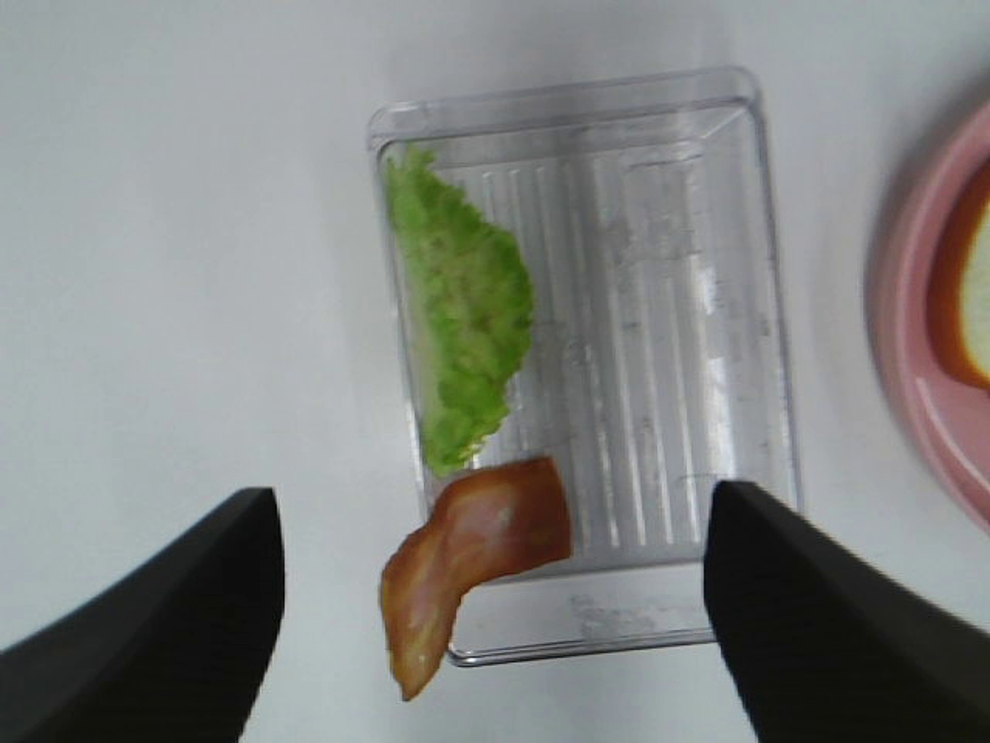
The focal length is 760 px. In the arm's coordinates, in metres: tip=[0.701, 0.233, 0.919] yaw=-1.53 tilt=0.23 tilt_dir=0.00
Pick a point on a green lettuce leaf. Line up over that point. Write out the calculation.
Green lettuce leaf: at (466, 271)
Going straight down, the gripper lands at: (479, 362)
Offset right in the image ≈ -0.005 m
Offset up in the image ≈ 0.034 m
Image right, in the arm's axes = (cos(yaw), sin(yaw)) = (cos(-1.53), sin(-1.53)) = (0.041, -0.999)
Image up, in the arm's axes = (-sin(yaw), cos(yaw)) = (0.999, 0.041)
Move = offset right · image right + offset up · image up = -0.005 · (0.041, -0.999) + 0.034 · (0.999, 0.041) = (0.034, 0.006) m
Target = tip + move = (0.701, 0.233) + (0.034, 0.006) = (0.735, 0.239) m
Length of the move = √(0.034² + 0.006²) = 0.035 m
Lined up to begin with (within 0.02 m)? 0.035 ≥ 0.02, so no
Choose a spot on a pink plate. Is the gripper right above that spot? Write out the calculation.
Pink plate: at (944, 410)
Going straight down, the gripper lands at: (479, 362)
Offset right in the image ≈ 0.186 m
Offset up in the image ≈ -0.019 m
Image right, in the arm's axes = (cos(yaw), sin(yaw)) = (cos(-1.53), sin(-1.53)) = (0.041, -0.999)
Image up, in the arm's axes = (-sin(yaw), cos(yaw)) = (0.999, 0.041)
Move = offset right · image right + offset up · image up = 0.186 · (0.041, -0.999) + (-0.019) · (0.999, 0.041) = (-0.011, -0.187) m
Target = tip + move = (0.701, 0.233) + (-0.011, -0.187) = (0.690, 0.046) m
Length of the move = √((-0.011)² + (-0.187)²) = 0.187 m
Lined up (within 0.02 m)? 0.187 ≥ 0.02, so no
